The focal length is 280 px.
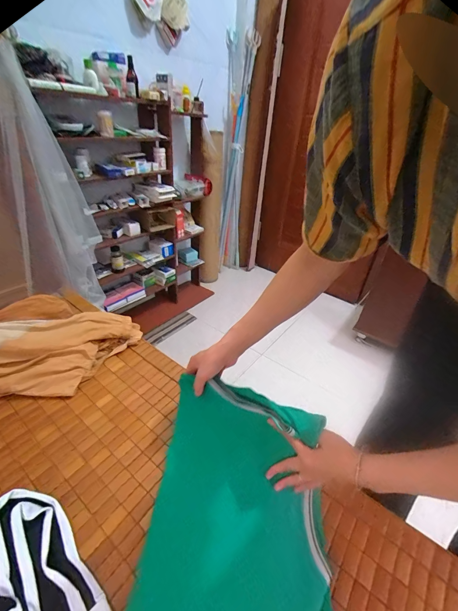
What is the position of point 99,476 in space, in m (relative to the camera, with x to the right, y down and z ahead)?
(-0.229, 0.303, 0.490)

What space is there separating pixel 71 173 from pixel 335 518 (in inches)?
51.46

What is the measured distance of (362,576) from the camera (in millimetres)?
409

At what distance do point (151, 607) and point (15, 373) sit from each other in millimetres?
527

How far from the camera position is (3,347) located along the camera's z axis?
2.053ft

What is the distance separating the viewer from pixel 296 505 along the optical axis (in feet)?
1.518

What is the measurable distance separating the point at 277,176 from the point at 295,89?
0.475m

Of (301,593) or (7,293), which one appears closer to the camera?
(301,593)

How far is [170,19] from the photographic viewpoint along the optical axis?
1.121 meters

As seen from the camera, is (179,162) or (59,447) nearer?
(59,447)

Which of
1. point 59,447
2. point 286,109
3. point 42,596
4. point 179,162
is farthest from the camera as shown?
point 286,109

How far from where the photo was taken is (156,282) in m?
1.531

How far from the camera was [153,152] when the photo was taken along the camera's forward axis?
124.0cm

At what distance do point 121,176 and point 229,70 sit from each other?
882 millimetres

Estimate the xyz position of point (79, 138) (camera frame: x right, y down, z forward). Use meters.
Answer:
(-0.520, -0.578, 0.965)

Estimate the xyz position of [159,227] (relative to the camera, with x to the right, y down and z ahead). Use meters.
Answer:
(-0.346, -0.386, 1.377)

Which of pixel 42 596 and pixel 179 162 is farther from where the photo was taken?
pixel 179 162

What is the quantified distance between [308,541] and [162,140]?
4.624 ft

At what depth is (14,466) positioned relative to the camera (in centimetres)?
49.5

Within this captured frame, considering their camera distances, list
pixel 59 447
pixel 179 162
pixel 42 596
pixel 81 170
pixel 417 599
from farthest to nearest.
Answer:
pixel 179 162 → pixel 81 170 → pixel 59 447 → pixel 417 599 → pixel 42 596

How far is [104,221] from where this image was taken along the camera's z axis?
116.1 centimetres

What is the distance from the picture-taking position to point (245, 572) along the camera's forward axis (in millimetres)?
394

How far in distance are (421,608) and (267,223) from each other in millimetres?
2005
